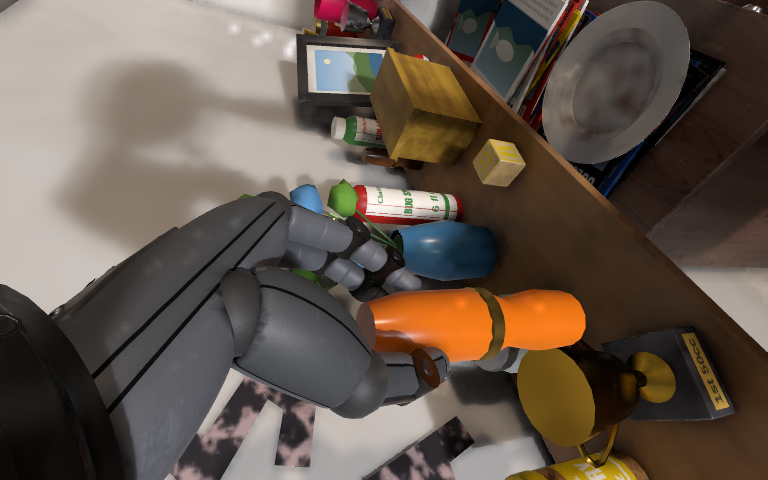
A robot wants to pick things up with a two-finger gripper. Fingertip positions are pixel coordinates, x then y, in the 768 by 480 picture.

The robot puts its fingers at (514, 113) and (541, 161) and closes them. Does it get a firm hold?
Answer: No

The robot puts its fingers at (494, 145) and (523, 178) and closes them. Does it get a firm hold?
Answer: Yes

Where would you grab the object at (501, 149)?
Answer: [[503, 200], [509, 128]]

